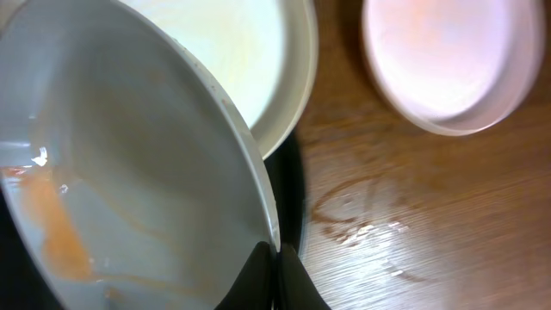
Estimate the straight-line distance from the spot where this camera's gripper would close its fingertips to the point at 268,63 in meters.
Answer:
0.148

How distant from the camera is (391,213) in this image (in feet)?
0.848

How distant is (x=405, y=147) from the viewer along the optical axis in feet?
0.858

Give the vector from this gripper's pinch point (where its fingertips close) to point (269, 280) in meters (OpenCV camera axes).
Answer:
(-0.001, -0.002, -0.022)

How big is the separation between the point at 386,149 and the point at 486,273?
0.175 meters

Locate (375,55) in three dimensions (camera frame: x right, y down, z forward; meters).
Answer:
(0.088, -0.085, 0.239)

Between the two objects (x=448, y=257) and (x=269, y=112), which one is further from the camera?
(x=448, y=257)

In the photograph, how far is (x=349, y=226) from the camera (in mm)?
248

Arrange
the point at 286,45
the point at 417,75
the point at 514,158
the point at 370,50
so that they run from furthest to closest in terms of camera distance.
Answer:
the point at 514,158 > the point at 417,75 > the point at 370,50 > the point at 286,45

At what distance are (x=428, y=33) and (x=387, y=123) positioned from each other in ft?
0.317

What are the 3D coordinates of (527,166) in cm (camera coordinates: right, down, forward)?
(27.4, 1.4, 29.8)

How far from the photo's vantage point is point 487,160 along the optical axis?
11.23 inches

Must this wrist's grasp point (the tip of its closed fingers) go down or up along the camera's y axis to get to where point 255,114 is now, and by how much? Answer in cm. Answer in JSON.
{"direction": "up", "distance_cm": 6.3}

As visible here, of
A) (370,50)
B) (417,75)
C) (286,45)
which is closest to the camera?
(286,45)

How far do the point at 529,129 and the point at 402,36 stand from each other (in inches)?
7.21

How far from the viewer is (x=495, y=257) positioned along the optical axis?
288 mm

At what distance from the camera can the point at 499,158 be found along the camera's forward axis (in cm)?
28.9

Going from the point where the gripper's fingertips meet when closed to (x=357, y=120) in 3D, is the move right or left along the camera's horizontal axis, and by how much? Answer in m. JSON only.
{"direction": "right", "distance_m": 0.076}

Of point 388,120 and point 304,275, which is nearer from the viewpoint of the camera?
point 304,275

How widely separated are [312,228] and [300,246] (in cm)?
2.6

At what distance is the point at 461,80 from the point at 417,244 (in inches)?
6.54

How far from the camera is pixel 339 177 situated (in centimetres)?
24.6

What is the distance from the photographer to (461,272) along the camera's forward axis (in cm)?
27.8

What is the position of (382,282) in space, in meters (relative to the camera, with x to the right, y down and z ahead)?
(0.101, 0.118, 0.257)

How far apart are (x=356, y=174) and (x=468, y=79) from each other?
0.506ft

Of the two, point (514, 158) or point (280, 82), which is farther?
point (514, 158)

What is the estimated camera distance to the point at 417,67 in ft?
0.856
